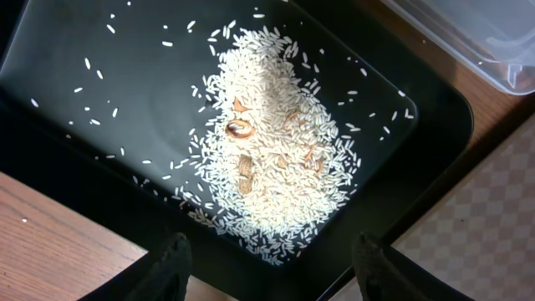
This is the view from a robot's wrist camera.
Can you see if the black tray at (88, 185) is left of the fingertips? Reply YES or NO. YES
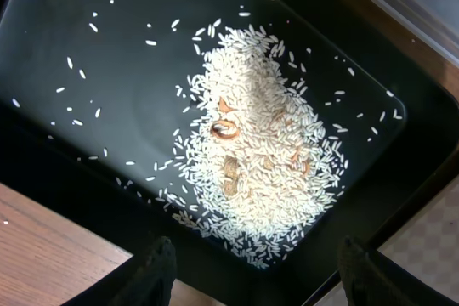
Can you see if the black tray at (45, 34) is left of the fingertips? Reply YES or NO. YES
